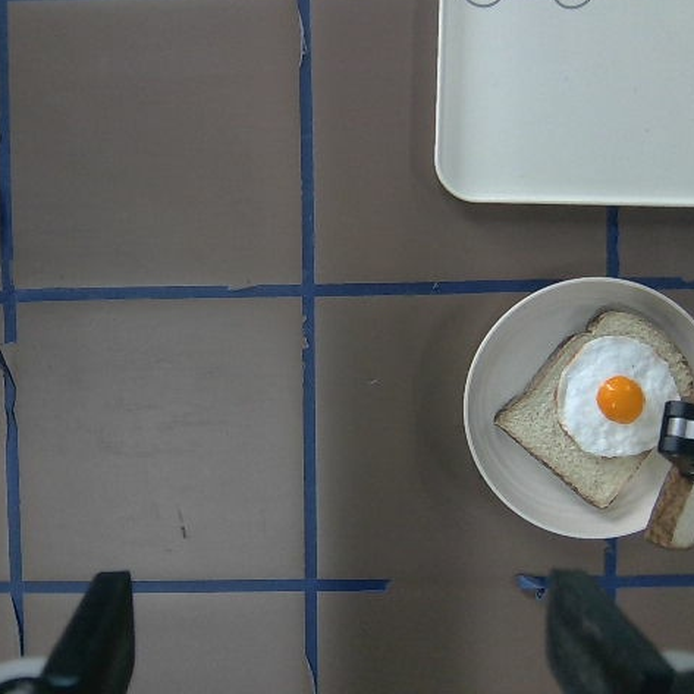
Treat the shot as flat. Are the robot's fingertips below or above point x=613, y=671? The robot's fingertips appear above point x=613, y=671 in the shot.
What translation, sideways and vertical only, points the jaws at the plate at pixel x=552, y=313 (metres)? The offset is 0.194 m right and 0.040 m up.
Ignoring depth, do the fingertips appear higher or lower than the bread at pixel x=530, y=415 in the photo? In the photo, the fingertips appear lower than the bread at pixel x=530, y=415.
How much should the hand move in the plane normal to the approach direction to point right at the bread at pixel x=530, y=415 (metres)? In the end effector's frame, pointing the fingers straight at the bread at pixel x=530, y=415 calls for a shift of 0.175 m right and 0.038 m down.
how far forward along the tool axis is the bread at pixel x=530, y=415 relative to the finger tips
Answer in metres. 0.360 m ahead.
